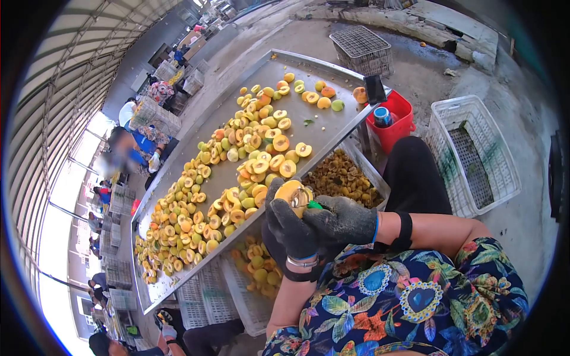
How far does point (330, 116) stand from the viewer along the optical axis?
78.6 cm

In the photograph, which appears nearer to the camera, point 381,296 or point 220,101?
point 381,296

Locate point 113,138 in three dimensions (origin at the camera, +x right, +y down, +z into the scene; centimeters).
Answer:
(-201.0, -43.9, 138.0)

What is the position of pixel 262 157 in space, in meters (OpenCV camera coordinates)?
(-0.103, -0.085, 0.802)

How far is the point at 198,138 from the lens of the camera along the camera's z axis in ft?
4.144

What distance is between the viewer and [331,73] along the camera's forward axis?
0.899 m

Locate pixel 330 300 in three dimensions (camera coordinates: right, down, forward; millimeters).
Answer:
(75, 206, 248)

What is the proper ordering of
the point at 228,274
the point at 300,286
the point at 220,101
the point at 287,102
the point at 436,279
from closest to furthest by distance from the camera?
the point at 436,279, the point at 300,286, the point at 228,274, the point at 287,102, the point at 220,101

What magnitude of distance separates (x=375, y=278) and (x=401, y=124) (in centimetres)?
80.6

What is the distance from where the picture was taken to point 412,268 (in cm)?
19.4

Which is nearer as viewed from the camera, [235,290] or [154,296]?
[235,290]

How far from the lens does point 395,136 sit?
2.675 feet

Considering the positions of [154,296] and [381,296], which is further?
[154,296]

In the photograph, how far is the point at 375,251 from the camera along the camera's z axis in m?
0.308

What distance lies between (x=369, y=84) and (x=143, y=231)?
2011 mm

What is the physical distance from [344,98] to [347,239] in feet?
2.438

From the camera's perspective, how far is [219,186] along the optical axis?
0.936 metres

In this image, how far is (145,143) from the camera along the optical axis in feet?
4.377

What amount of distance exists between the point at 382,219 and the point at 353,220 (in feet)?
0.182

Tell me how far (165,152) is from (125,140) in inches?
28.33

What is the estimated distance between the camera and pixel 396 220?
259mm

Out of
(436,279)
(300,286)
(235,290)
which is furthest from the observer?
(235,290)

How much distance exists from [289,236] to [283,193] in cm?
7.3
